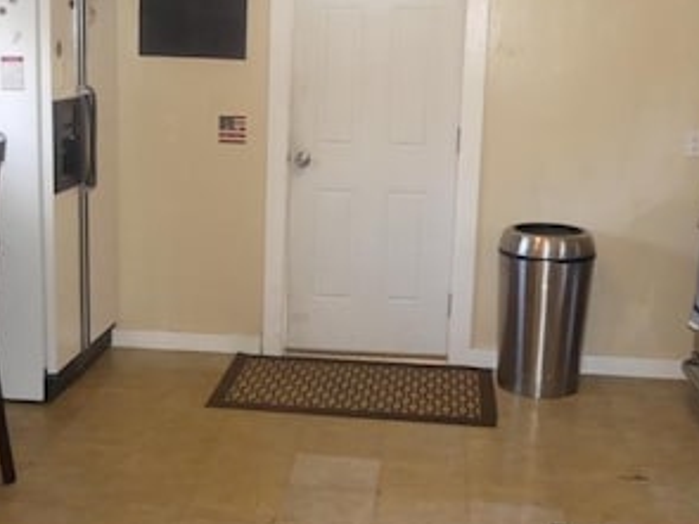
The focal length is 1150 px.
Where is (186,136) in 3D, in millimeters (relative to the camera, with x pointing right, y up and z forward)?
(-758, 581, 5261)

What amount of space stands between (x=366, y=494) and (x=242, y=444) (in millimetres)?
612

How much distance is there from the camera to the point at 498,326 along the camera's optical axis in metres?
5.17

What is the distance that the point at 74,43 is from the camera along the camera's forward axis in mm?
4610

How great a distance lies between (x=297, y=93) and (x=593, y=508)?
7.62 ft

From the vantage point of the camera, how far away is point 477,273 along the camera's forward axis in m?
5.31

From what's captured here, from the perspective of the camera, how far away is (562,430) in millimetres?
4623

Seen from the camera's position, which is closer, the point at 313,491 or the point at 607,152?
the point at 313,491

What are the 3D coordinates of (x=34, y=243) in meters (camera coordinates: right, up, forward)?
(-1.26, 0.08, 4.51)

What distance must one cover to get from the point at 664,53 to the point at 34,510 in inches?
128

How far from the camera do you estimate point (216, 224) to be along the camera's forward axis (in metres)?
5.35

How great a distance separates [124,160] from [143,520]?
85.6 inches

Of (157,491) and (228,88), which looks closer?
(157,491)

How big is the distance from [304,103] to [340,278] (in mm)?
840

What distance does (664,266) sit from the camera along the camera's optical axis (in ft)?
17.2

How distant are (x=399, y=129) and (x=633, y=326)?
4.53ft

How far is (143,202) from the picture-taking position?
5.35m

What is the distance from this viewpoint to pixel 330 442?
4379 millimetres

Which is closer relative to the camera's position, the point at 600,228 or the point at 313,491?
the point at 313,491

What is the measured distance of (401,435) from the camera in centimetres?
449

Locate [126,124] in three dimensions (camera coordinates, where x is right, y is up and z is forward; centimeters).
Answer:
(-104, 64, 527)
